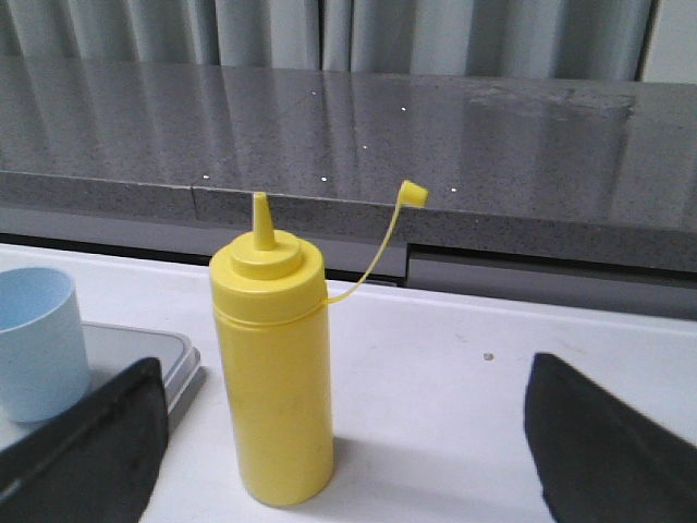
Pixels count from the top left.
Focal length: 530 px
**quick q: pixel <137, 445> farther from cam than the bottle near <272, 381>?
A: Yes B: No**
B

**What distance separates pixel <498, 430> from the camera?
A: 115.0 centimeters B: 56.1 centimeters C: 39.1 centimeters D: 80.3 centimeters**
C

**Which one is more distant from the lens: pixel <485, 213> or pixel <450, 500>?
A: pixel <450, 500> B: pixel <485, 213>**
B

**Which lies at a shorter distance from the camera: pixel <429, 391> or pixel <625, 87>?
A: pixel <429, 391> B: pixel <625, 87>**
A

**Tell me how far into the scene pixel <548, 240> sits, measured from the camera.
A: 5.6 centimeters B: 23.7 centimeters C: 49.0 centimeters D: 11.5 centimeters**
C

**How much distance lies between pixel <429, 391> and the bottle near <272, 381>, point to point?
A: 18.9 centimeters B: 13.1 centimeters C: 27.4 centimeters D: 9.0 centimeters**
A

